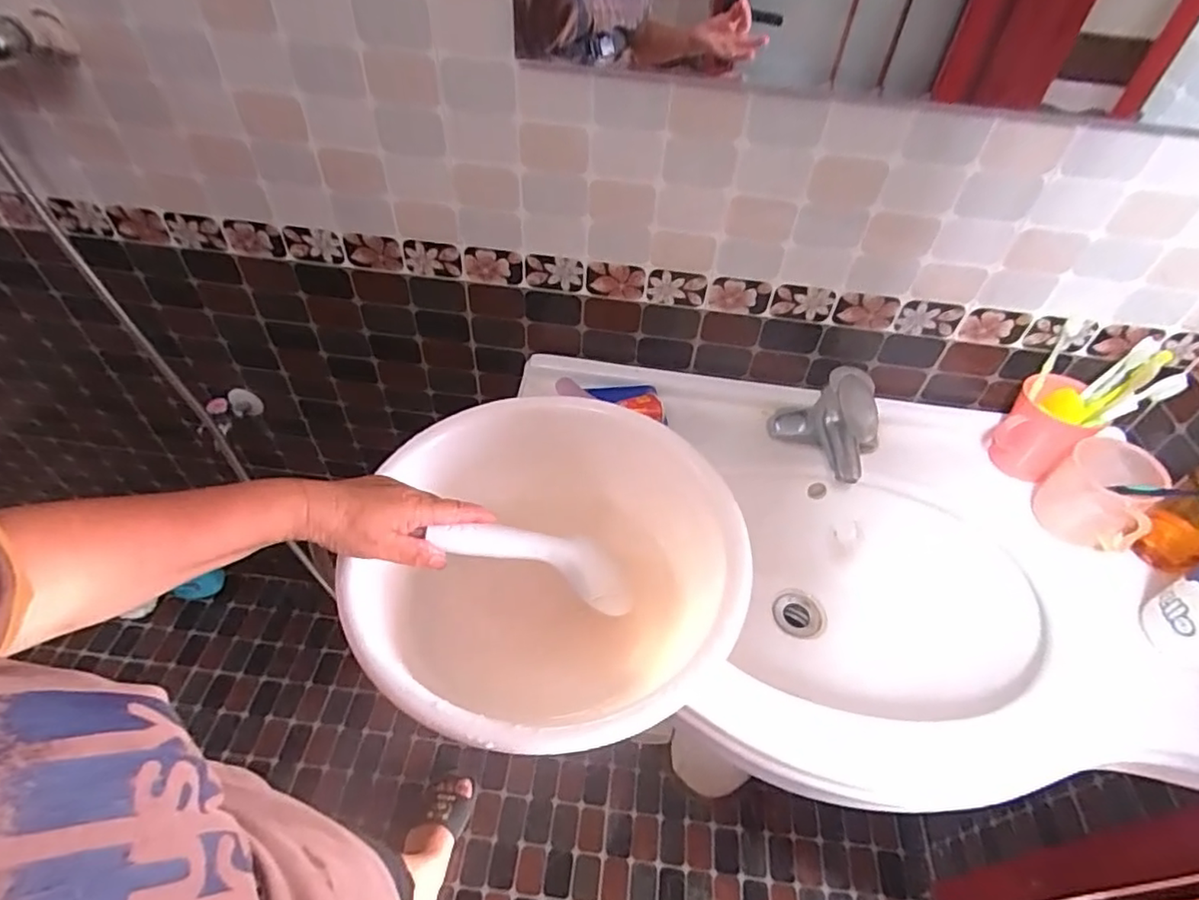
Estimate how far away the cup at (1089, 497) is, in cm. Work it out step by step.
Endpoints: (1126, 442), (1070, 544)
Physical size ≈ 12.8 cm
Size in the image = √((1126 - 1070)² + (544 - 442)²) = 116 px
Focal length ≈ 610 px
Distance = focal length · physical size / size in the image = 610 · 12.8 / 116 = 67.3 cm
